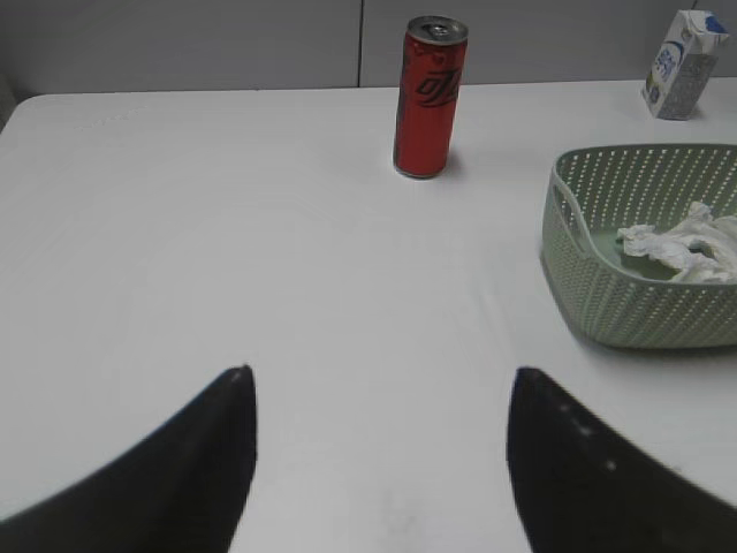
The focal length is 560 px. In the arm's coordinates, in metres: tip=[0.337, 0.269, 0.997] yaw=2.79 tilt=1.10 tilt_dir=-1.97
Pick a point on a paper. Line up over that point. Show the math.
Paper: pixel (681, 240)
Going straight down, the gripper lands: below the picture
Error right in the picture ≈ 0.272 m
Error up in the picture ≈ 0.275 m
Picture right, in the arm's axes = (cos(yaw), sin(yaw)) = (cos(2.79), sin(2.79)) = (-0.939, 0.344)
Picture up, in the arm's axes = (-sin(yaw), cos(yaw)) = (-0.344, -0.939)
Move = error right × picture right + error up × picture up = 0.272 × (-0.939, 0.344) + 0.275 × (-0.344, -0.939) = (-0.350, -0.165) m
Goal = tip + move = (0.337, 0.269) + (-0.350, -0.165) = (-0.013, 0.104) m
Distance to move = √((-0.350)² + (-0.165)²) = 0.387 m
Lined up already (within 0.02 m)? 0.387 ≥ 0.02, so no
